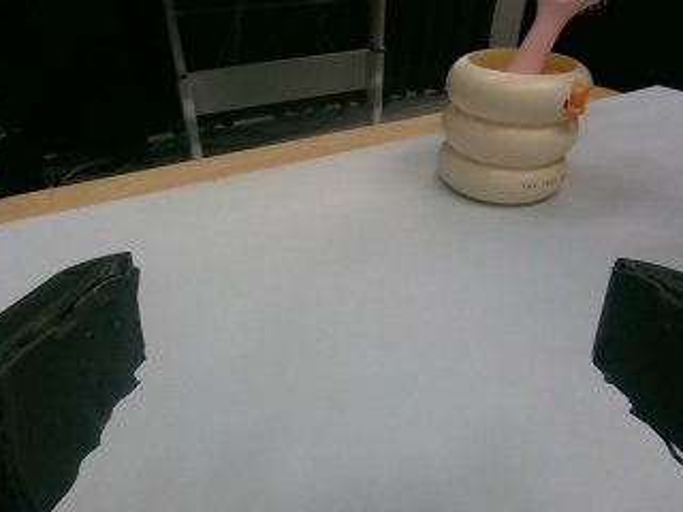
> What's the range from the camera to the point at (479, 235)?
Roughly 33.6 centimeters.
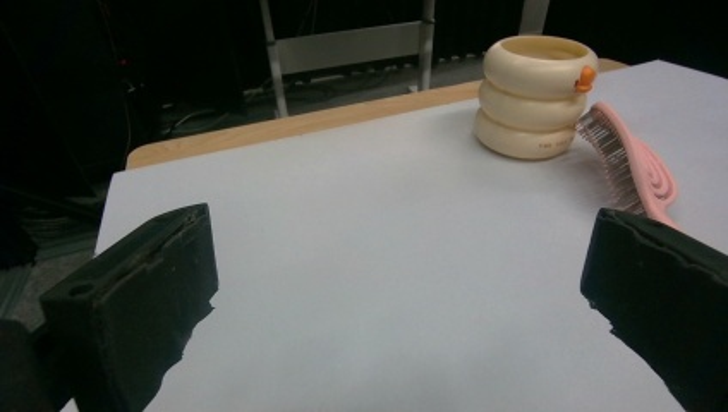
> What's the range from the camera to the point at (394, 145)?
Roughly 41.1 centimeters.
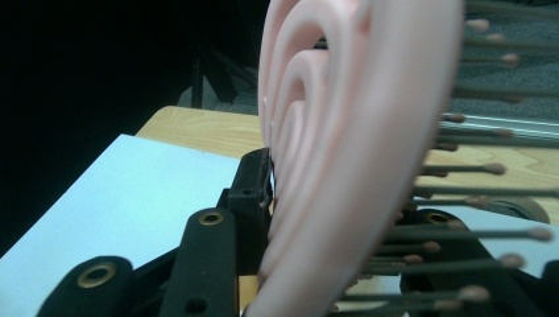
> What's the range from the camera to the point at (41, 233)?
Roughly 39.4 centimeters.
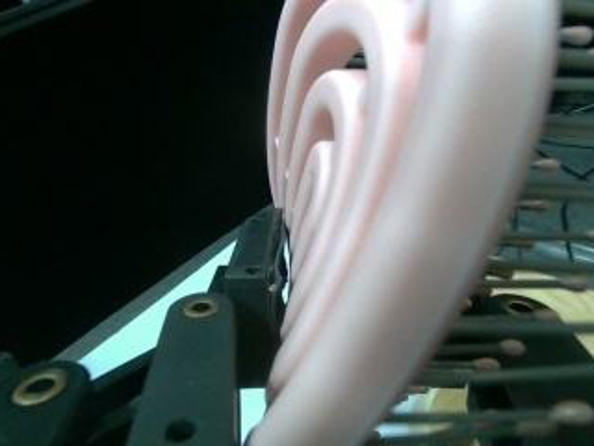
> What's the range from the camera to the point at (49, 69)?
Roughly 62.4 centimeters.
